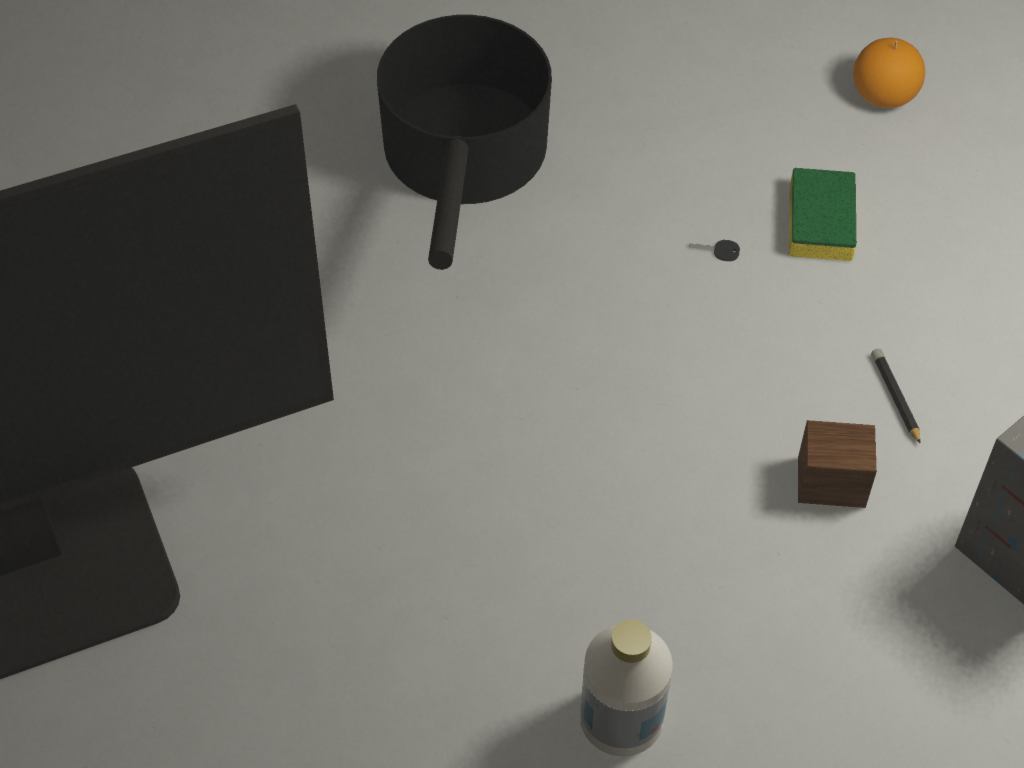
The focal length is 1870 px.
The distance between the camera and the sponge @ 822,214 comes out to 1.8 meters.
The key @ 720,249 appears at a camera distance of 1.8 meters.
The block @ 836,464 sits 1.6 meters from the camera.
